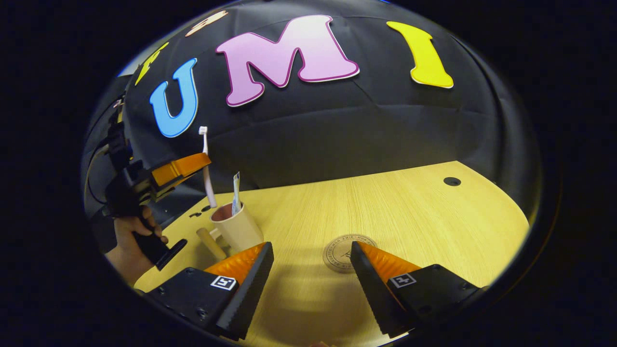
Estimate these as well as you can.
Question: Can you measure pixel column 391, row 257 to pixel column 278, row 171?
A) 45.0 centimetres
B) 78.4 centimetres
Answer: A

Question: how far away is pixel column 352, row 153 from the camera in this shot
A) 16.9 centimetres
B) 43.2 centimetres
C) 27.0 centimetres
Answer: B

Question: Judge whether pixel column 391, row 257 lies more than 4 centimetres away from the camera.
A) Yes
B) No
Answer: A

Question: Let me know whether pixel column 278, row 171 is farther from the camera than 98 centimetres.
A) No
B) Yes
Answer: A

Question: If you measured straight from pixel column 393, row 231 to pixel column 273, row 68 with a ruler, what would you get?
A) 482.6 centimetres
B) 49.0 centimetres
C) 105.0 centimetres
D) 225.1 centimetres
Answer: B

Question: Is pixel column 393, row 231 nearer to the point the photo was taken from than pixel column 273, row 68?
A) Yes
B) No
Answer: A

